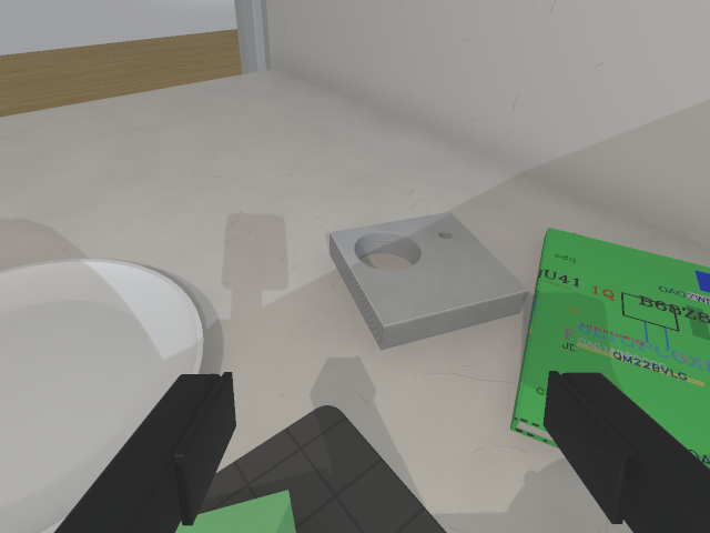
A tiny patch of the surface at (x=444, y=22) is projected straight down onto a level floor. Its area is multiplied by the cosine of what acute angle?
90°
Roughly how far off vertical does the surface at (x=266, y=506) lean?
90°
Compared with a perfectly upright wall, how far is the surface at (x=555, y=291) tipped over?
90°
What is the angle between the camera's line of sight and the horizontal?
39°
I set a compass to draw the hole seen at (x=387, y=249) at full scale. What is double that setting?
4.3 centimetres
